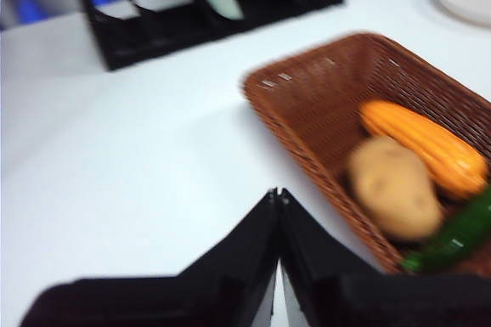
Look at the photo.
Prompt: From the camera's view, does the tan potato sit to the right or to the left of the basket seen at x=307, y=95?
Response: Right.

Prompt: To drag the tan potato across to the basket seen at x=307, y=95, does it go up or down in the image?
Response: Up.

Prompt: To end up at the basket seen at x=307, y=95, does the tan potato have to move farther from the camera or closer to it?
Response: Farther.

